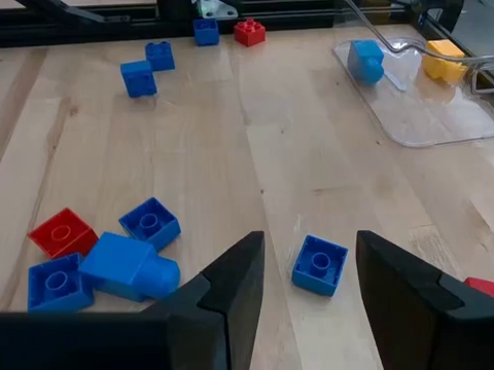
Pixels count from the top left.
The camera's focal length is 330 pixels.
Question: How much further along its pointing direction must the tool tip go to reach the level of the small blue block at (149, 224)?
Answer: About 136mm along the axis.

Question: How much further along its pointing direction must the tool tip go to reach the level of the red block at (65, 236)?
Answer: About 120mm along the axis.

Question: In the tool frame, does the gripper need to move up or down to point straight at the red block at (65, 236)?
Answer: Shift down.

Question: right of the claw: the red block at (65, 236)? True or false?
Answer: false

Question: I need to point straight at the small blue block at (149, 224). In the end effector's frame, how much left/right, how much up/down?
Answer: You'd move 111mm to the left and 63mm down.

